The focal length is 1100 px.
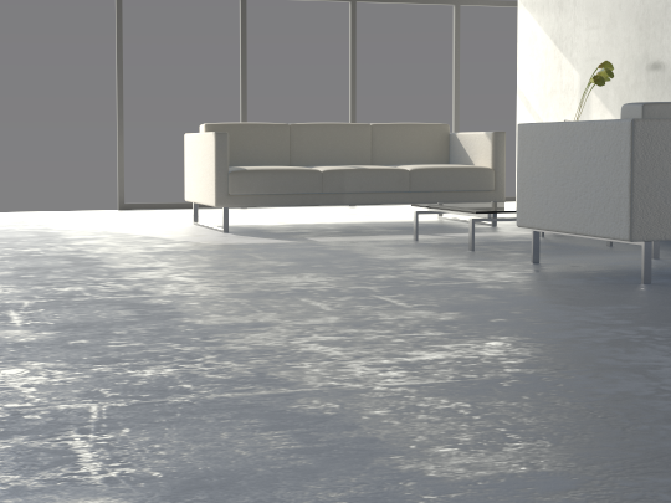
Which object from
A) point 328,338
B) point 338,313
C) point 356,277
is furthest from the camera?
point 356,277

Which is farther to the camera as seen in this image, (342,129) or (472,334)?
(342,129)

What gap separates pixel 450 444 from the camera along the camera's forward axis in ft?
6.19

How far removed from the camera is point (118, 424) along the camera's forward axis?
77.8 inches

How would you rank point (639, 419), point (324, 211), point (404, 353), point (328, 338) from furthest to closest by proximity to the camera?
point (324, 211) → point (328, 338) → point (404, 353) → point (639, 419)

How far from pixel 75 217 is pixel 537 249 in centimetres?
402

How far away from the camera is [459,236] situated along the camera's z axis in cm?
619

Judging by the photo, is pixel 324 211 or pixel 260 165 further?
pixel 324 211

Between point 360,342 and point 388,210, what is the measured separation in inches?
232

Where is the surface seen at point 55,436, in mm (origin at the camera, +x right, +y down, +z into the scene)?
(-485, 321, 1883)

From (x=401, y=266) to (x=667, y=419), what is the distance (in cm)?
259

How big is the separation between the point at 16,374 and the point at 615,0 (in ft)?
19.7

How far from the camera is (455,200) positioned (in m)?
6.91

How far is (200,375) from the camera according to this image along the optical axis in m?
2.41

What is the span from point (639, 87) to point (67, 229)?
3.76 meters

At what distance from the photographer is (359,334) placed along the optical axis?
9.70 ft

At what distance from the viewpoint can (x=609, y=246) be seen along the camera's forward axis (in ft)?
18.4

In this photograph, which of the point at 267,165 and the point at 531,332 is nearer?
the point at 531,332

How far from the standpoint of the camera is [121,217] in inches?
306

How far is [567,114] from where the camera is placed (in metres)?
8.06

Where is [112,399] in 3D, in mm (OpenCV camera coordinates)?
(-443, 294, 2168)

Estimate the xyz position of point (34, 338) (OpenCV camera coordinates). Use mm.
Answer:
(-790, 229, 2844)

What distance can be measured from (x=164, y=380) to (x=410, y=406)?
0.55 meters
